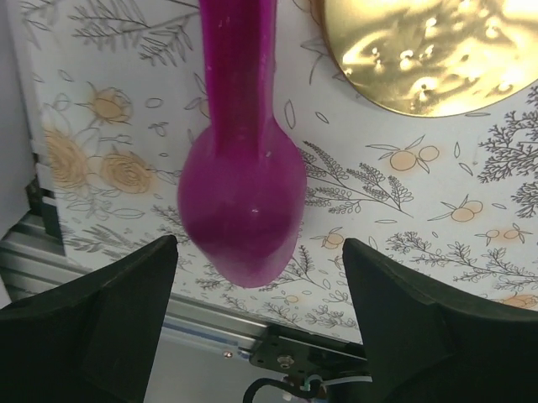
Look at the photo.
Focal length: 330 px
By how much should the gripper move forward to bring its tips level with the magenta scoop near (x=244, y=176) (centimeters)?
0.7 centimeters.

